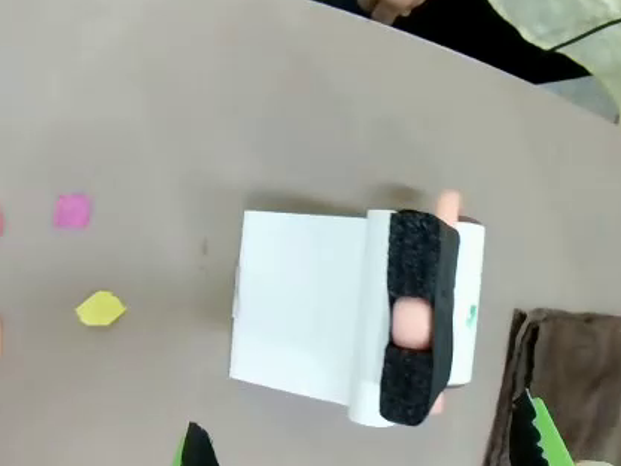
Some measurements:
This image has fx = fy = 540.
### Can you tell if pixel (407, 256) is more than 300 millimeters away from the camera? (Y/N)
N

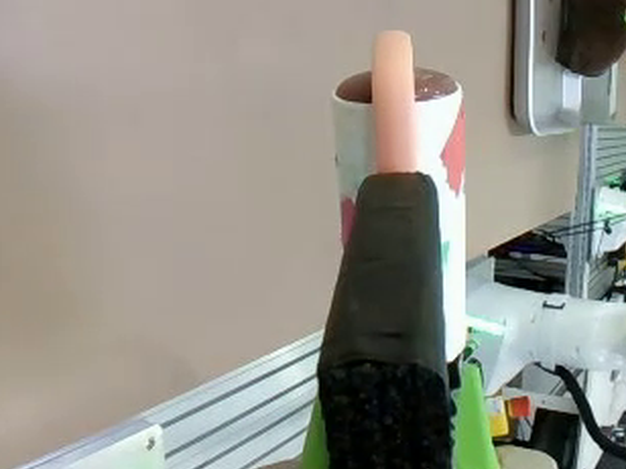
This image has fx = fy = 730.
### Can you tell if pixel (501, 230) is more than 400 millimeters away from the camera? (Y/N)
Y

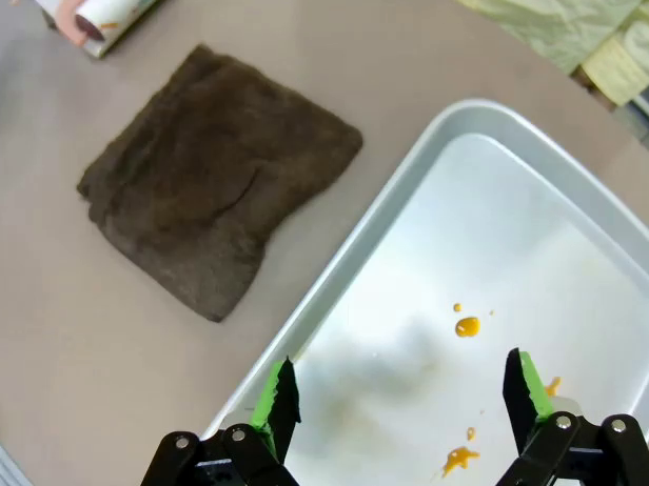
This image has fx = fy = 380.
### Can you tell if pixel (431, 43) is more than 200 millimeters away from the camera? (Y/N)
Y

